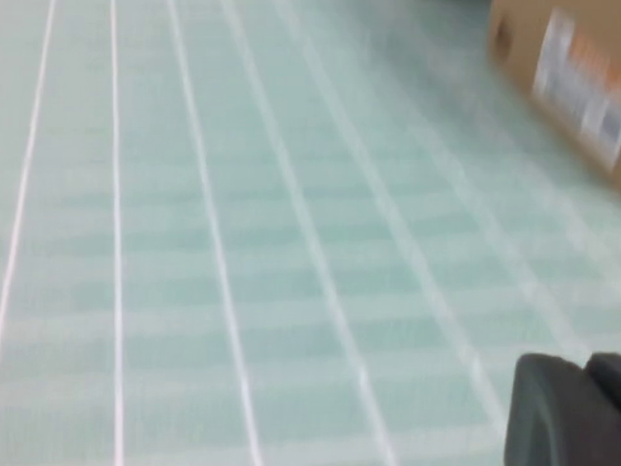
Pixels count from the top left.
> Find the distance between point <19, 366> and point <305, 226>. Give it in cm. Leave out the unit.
15.4
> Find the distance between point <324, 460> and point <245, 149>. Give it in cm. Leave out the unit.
22.3
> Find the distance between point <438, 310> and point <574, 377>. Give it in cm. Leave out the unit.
24.0
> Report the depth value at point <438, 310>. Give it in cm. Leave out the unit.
34.0
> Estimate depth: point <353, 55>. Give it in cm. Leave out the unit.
57.1
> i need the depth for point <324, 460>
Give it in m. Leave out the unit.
0.269
